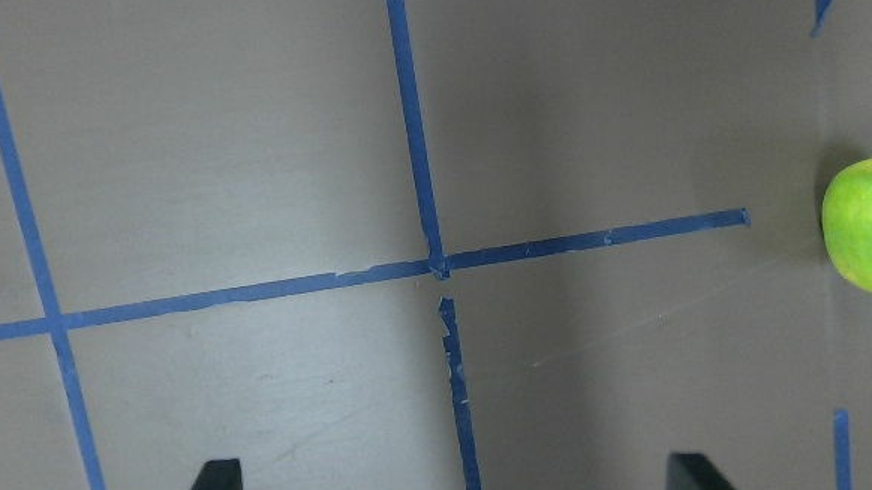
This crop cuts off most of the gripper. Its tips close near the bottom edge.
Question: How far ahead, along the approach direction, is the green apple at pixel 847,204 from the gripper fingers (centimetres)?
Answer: about 23.3 cm

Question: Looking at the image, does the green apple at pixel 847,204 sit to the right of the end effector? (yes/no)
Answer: yes

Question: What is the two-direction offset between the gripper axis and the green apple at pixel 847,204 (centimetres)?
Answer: right 23.6 cm and up 4.1 cm

